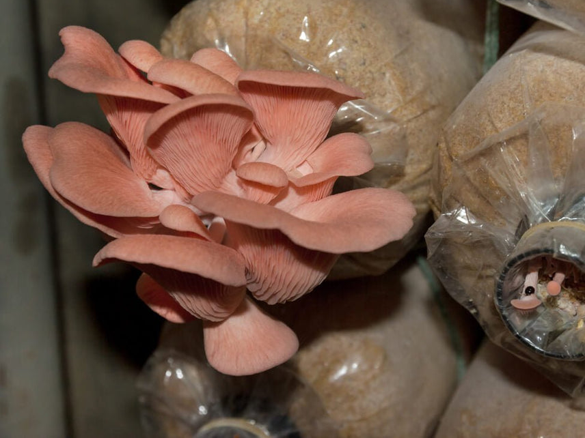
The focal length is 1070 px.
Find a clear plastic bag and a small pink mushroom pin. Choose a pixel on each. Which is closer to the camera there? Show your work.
Clear plastic bag: pixel (365, 51), depth ≈ 35.8 cm
Small pink mushroom pin: pixel (528, 293), depth ≈ 31.7 cm
Compare the depths: 31.7 < 35.8
Closer: small pink mushroom pin
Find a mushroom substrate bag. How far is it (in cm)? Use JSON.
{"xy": [328, 370], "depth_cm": 39.8}
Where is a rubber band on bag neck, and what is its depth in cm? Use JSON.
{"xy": [566, 289], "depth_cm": 32.4}
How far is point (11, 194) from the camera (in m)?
0.409
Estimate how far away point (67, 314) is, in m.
0.445
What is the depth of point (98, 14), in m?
0.435
